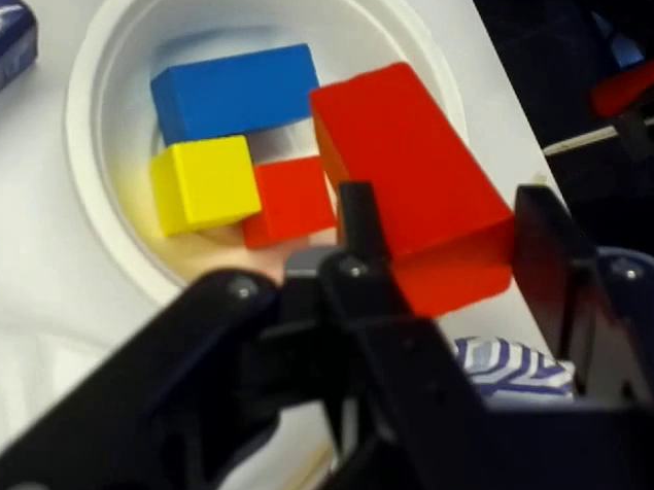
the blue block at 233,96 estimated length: 64 mm
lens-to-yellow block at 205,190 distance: 266 mm
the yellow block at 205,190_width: 38 mm
